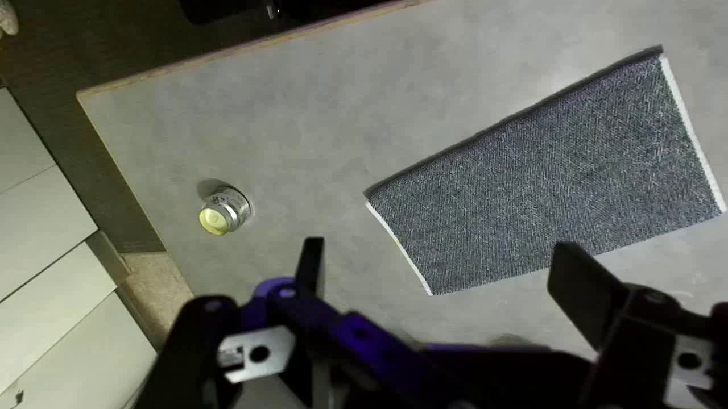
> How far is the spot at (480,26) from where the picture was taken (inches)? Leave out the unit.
20.2
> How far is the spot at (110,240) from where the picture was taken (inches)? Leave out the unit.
89.8
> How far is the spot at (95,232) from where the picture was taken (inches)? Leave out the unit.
88.9
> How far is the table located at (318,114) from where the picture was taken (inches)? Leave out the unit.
25.0
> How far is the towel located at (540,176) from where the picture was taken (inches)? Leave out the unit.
23.2
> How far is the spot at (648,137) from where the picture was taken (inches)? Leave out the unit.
20.7
